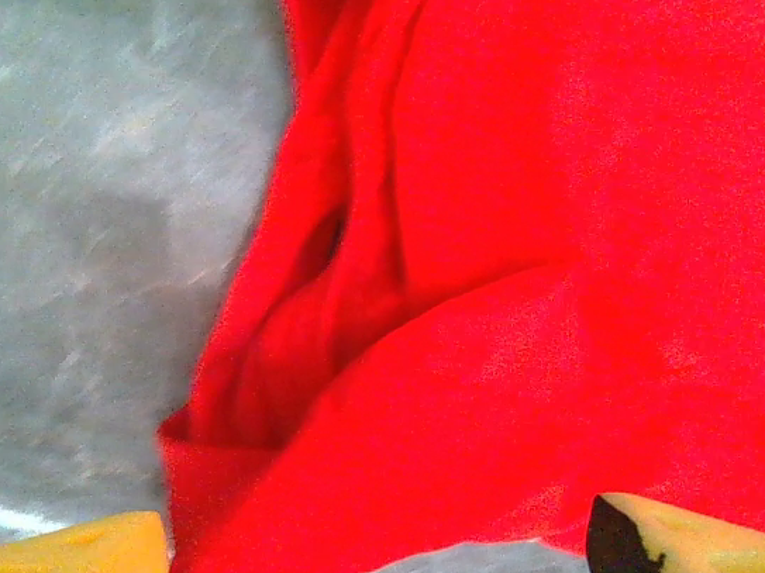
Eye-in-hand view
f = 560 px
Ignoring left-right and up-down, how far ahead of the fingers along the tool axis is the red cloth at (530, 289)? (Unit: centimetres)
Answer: roughly 11.2 centimetres
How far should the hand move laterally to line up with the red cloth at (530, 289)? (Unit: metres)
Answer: right by 0.054 metres
